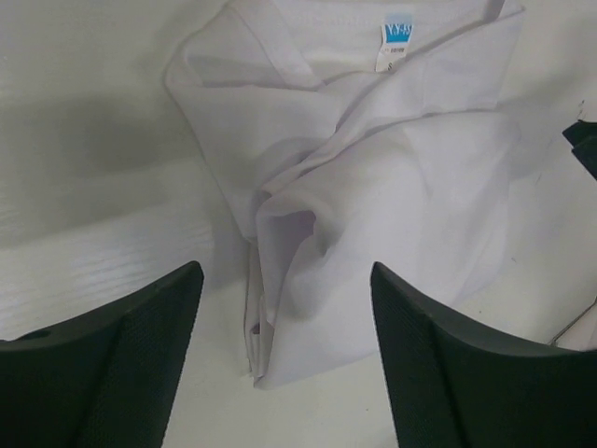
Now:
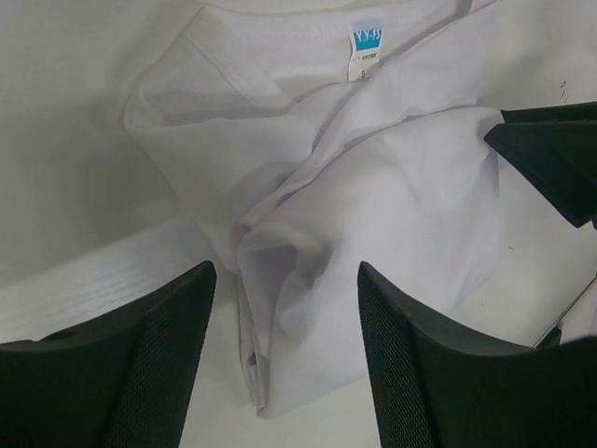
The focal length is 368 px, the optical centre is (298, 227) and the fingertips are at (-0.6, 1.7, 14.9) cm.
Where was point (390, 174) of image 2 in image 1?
[406, 163]
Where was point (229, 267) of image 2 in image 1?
[244, 234]
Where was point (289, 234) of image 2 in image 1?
[309, 201]
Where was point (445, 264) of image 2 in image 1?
[448, 260]
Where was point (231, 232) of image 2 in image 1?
[252, 198]
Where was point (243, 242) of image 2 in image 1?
[263, 207]
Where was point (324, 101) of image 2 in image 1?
[351, 86]
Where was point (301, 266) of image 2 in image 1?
[317, 233]
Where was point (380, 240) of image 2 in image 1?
[390, 223]
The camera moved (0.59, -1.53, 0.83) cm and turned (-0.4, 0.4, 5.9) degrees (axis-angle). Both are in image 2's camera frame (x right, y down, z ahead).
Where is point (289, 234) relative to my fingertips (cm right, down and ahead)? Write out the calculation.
In image 1: (309, 201)
Lens distortion: small
Without the rotation = (309, 201) rotated by (0.4, -0.4, -5.9) degrees = (304, 198)
Disparity in y = 198 - 234 = -36 px
Pixels from centre = 198 - 227 = -29 px
Depth = (focal length × move down - pixels from centre × move ahead) / disparity = (368 × (-1.53) - (-29) × 0.83) / (-36) = (-563.04 - (-24.07)) / (-36) = -538.97 / (-36) = 15.0 cm
Right of the camera = (x - centre x) × depth / focal length = (289 - 298) × 15.0 / 368 = -0.4 cm
Down from the camera = (y - centre y) × depth / focal length = (234 - 227) × 15.0 / 368 = 0.3 cm
From the fingertips = (right, down, depth) - fingertips = (-0.4, 0.3, 15.0) - (-0.6, 1.7, 14.9) = (0.2, -1.4, 0.1) cm
Is that point where the fingertips would close? maybe
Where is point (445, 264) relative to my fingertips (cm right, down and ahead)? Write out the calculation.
In image 1: (448, 260)
Lens distortion: small
Without the rotation = (448, 260) rotated by (0.4, -0.4, -5.9) degrees = (447, 242)
Disparity in y = 242 - 264 = -22 px
Pixels from centre = 242 - 227 = 15 px
Depth = (focal length × move down - pixels from centre × move ahead) / disparity = (368 × (-1.53) - 15 × 0.83) / (-22) = (-563.04 - 12.45) / (-22) = -575.49 / (-22) = 26.2 cm
Right of the camera = (x - centre x) × depth / focal length = (445 - 298) × 26.2 / 368 = 10.5 cm
Down from the camera = (y - centre y) × depth / focal length = (264 - 227) × 26.2 / 368 = 2.6 cm
From the fingertips = (right, down, depth) - fingertips = (10.5, 2.6, 26.2) - (-0.6, 1.7, 14.9) = (11.1, 0.9, 11.3) cm
Is that point where the fingertips would close? no
